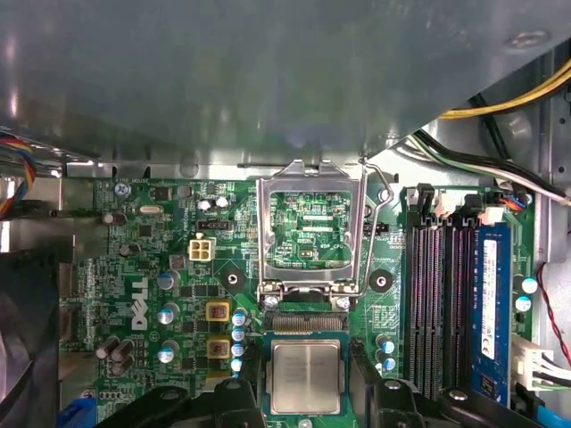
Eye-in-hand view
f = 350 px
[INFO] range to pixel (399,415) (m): 0.090
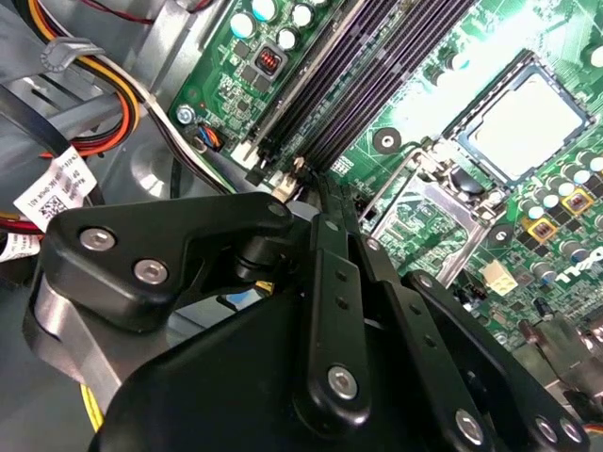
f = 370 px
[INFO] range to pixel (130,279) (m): 0.070
